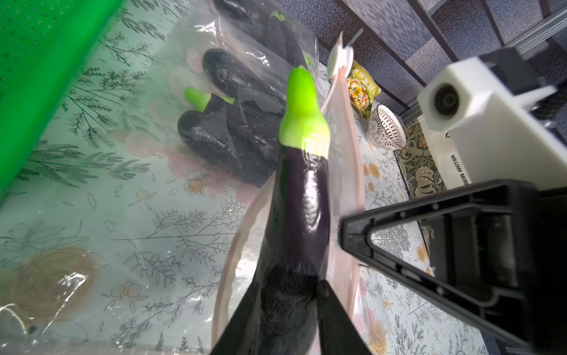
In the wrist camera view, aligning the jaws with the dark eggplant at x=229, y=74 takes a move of 0.072 metres to the left and 0.081 metres up.
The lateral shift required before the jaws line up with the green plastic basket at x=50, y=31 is 0.131 metres to the left.
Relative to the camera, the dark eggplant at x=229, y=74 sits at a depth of 0.250 metres.
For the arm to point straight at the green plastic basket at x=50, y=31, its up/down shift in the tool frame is 0.105 metres up.
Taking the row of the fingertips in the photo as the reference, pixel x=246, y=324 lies below it.
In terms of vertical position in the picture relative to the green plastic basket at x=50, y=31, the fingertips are further down.
